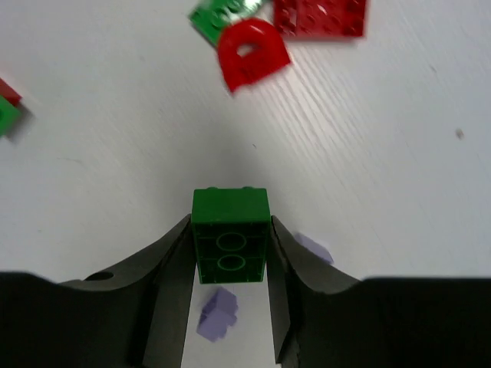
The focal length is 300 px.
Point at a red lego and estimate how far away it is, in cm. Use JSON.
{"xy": [299, 18], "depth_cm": 20.2}
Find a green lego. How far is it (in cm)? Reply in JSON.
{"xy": [231, 218], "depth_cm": 12.1}
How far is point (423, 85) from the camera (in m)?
0.23
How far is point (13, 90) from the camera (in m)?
0.24
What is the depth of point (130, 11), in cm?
22.2
